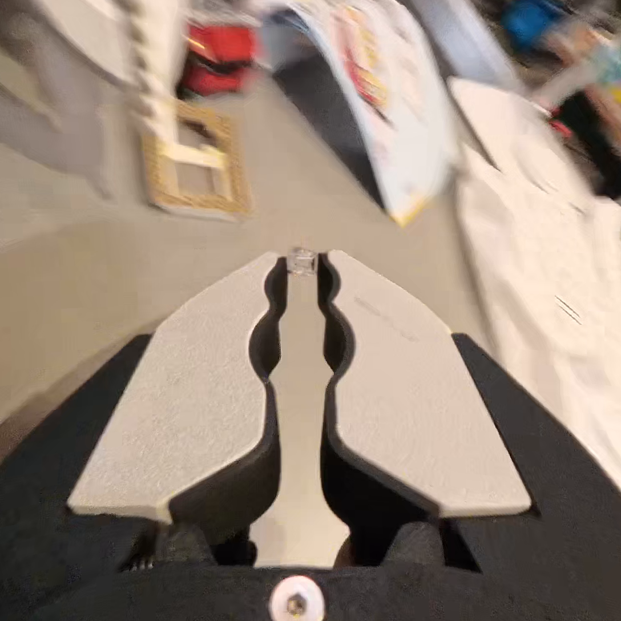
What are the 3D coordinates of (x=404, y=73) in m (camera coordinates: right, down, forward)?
(0.068, -0.173, 0.326)

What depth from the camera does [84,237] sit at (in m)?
0.192

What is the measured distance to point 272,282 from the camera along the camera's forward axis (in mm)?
114

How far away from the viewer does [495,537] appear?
0.203ft

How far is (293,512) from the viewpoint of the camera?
192 mm

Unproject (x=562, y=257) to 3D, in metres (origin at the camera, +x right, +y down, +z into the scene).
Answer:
(0.217, -0.047, 0.397)

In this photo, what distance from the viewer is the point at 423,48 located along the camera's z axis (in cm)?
34.9

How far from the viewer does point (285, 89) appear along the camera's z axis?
0.308m

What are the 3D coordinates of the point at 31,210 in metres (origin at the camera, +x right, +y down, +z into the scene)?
(-0.114, -0.041, 0.185)

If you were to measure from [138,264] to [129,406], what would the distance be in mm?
134

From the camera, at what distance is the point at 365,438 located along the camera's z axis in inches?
2.93

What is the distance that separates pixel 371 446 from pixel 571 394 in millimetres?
250

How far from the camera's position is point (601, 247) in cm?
44.2

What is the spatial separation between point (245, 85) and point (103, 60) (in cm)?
16.1

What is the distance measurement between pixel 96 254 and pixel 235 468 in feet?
0.501

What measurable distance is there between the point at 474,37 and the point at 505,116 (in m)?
0.143

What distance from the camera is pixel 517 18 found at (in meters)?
3.477
